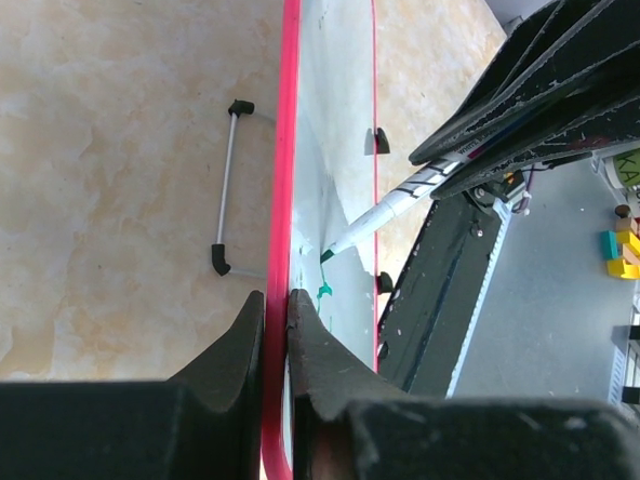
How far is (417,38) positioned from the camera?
2.029ft

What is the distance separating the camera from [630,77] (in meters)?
0.15

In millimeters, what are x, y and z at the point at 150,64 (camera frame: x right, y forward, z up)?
(-136, 364, 141)

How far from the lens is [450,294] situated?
0.56m

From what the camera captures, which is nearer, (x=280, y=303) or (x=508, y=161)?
(x=280, y=303)

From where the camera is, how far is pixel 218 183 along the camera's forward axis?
1.265ft

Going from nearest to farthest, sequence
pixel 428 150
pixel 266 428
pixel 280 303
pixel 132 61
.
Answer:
pixel 266 428 → pixel 280 303 → pixel 428 150 → pixel 132 61

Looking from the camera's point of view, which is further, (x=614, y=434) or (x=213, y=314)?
(x=213, y=314)

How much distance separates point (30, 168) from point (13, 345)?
116 mm

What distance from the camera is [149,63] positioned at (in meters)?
0.36

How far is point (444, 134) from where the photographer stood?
18.9 centimetres

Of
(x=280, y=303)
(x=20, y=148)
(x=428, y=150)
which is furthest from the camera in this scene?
(x=20, y=148)

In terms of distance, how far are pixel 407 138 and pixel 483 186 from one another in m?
0.15

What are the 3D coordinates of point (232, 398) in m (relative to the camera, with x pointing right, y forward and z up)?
(-0.013, 0.070, -0.024)

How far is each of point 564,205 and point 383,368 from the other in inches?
19.95

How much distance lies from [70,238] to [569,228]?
753 millimetres

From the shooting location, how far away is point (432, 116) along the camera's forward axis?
60.8 cm

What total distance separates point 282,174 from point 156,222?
0.743 feet

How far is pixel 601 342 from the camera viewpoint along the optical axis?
792 millimetres

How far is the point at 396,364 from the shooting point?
0.48m

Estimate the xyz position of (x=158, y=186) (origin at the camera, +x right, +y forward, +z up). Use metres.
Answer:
(-0.125, 0.350, 0.041)

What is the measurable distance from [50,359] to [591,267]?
826 mm

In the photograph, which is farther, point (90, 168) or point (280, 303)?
point (90, 168)
